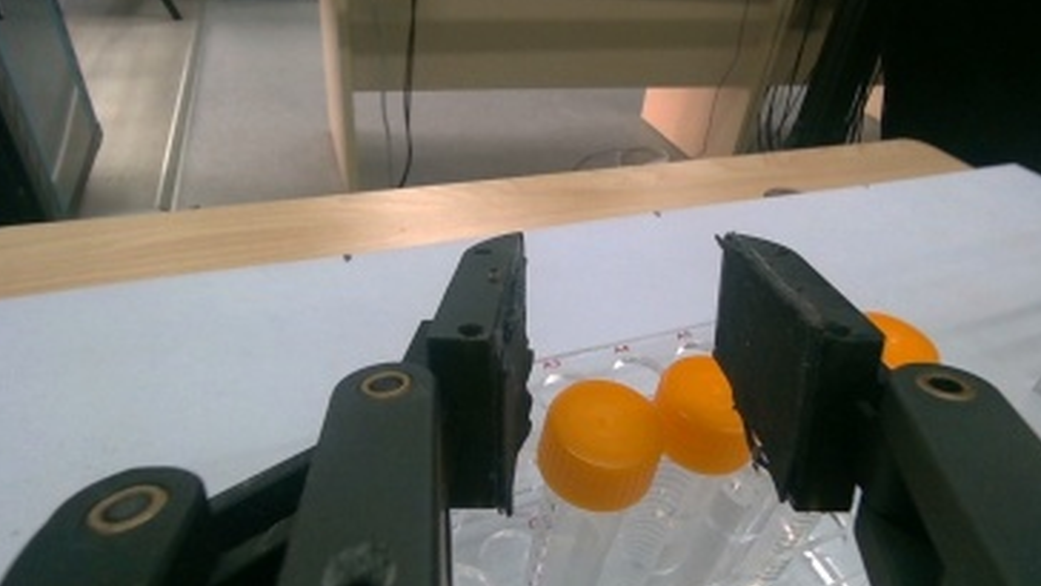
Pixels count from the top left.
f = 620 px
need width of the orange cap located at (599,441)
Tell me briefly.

The real width of the orange cap located at (599,441) is roughly 2.0 centimeters.

